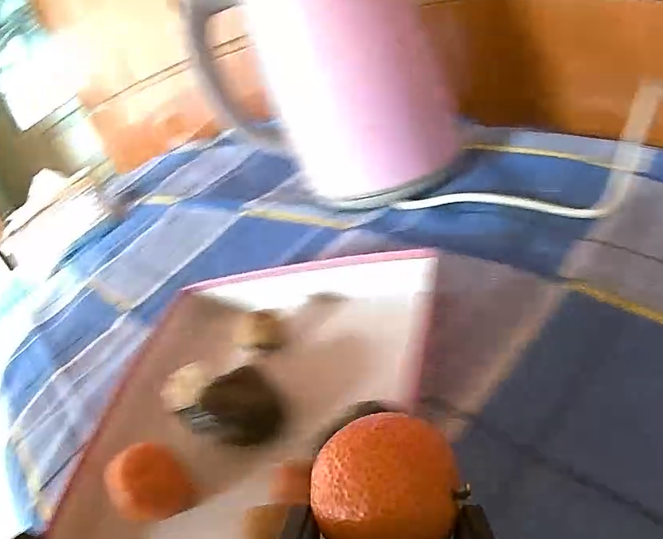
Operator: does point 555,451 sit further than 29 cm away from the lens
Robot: no
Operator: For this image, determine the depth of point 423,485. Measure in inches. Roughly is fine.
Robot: Approximately 4 in.
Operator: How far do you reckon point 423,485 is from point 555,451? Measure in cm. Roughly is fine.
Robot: It comes to 12 cm.
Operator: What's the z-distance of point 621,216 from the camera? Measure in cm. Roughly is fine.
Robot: Looks like 30 cm.
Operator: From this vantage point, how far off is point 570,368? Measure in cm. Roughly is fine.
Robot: The depth is 21 cm.
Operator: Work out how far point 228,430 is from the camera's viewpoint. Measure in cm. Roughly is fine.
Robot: Around 23 cm.
